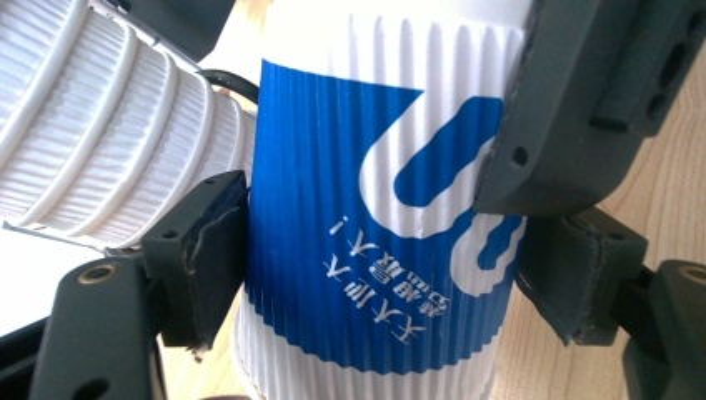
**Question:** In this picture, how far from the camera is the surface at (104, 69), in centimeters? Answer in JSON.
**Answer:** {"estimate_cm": 10.7}

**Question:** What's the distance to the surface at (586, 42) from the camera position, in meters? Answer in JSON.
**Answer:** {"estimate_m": 0.048}

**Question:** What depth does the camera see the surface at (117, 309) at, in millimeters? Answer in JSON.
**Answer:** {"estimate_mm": 53}

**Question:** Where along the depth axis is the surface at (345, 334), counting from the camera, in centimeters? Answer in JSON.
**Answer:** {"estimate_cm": 6.3}

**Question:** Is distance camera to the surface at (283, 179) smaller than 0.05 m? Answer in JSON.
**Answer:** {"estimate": false}

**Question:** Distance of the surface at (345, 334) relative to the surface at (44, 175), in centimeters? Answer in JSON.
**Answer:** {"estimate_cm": 10.1}

